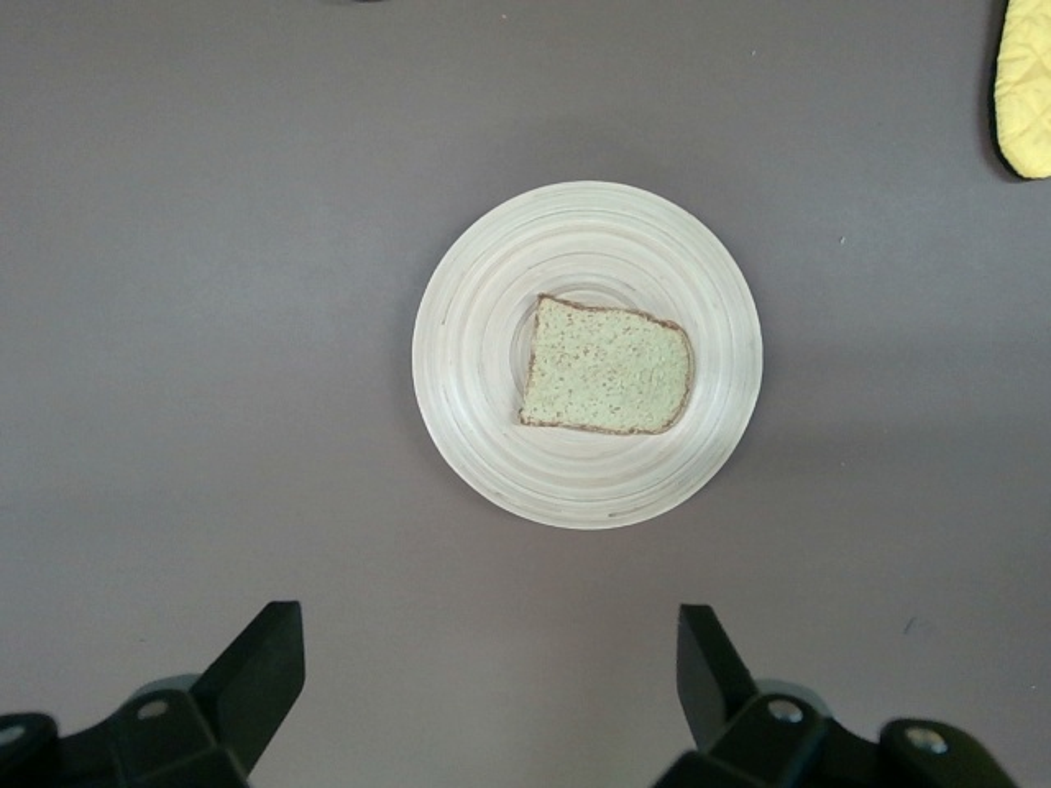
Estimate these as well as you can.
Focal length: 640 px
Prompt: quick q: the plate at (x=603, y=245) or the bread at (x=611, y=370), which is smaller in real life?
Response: the bread

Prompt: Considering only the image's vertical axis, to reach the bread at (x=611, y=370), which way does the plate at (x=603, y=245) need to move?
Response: down

